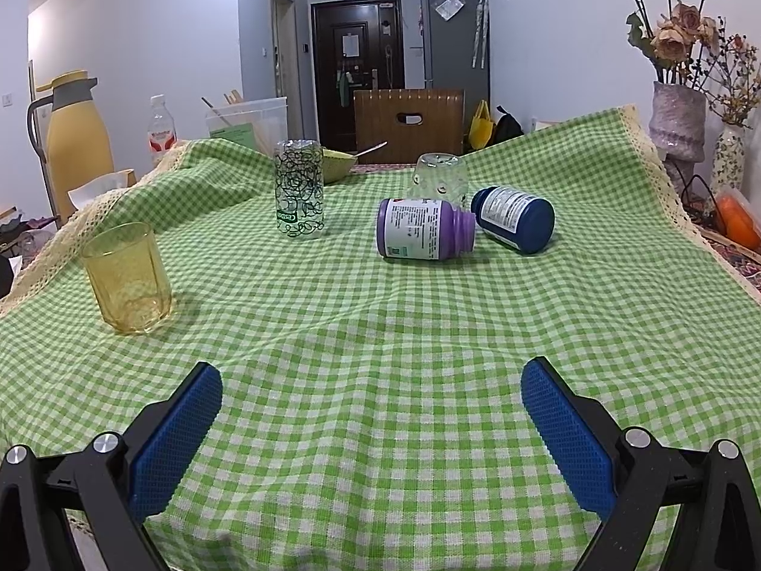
### A curtain drawn across the picture starting from the left side would cover which first, the yellow translucent cup or the blue bottle at (520, 219)?
the yellow translucent cup

### Suppose a robot must pull the blue bottle at (520, 219), not push it, so it ends up further off-centre in the image. Which side of the blue bottle at (520, 219) should the gripper hold, right or left?
right

